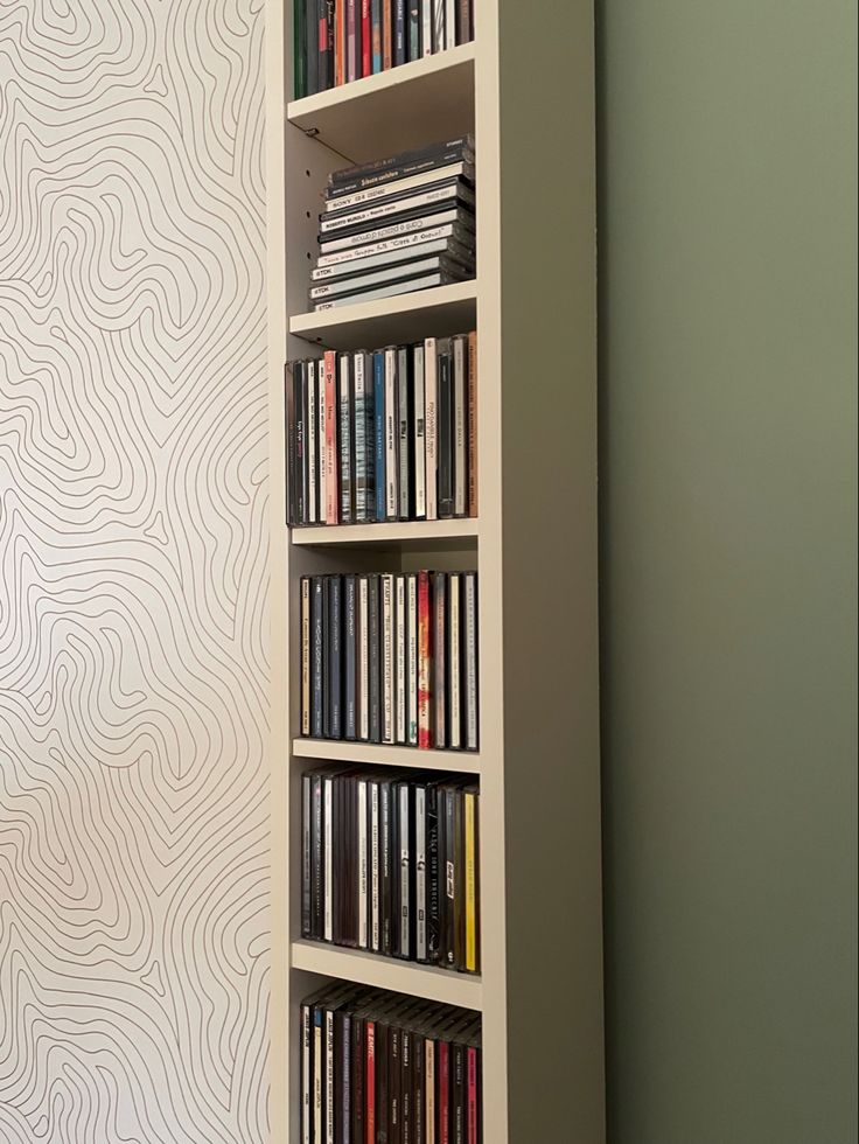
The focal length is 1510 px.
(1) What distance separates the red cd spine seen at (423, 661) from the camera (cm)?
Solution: ~107.6 centimeters
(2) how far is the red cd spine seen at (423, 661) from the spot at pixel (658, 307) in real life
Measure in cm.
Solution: ~33.8 centimeters
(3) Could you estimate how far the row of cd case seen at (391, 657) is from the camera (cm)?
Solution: ~109.5 centimeters
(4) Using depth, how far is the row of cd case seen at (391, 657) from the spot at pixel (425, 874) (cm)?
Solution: ~15.6 centimeters
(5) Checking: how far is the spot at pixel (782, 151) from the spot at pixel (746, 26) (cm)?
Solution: ~10.2 centimeters
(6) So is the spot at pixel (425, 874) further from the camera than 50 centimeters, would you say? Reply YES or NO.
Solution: YES
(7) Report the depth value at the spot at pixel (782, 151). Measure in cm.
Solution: ~111.9 centimeters
